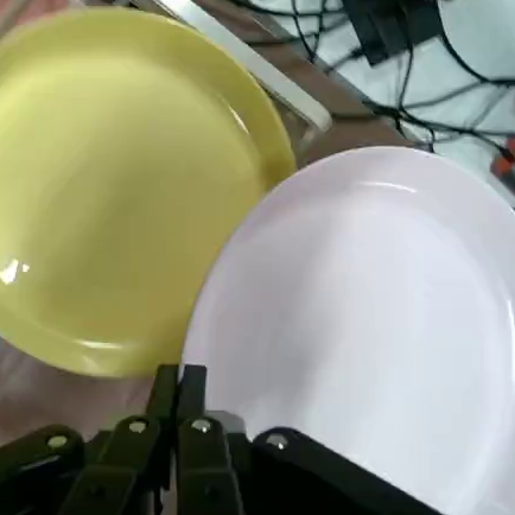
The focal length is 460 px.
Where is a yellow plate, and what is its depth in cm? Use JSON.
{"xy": [103, 150], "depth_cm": 23.9}
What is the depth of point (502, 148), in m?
0.559
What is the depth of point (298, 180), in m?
0.183
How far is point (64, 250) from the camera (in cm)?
23.2
